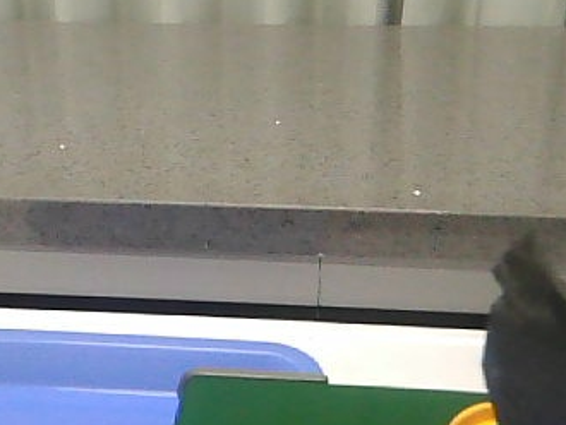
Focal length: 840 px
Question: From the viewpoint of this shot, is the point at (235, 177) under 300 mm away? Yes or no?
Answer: no

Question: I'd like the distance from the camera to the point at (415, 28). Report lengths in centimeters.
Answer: The point at (415, 28) is at a depth of 113 cm.

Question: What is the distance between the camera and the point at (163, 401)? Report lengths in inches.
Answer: The range from the camera to the point at (163, 401) is 22 in.

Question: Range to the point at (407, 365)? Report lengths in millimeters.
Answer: The point at (407, 365) sits 596 mm from the camera.

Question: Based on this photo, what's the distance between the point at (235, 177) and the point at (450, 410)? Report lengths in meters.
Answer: Measured in 3D, the distance from the point at (235, 177) to the point at (450, 410) is 0.27 m.

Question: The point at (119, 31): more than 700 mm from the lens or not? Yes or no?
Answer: yes

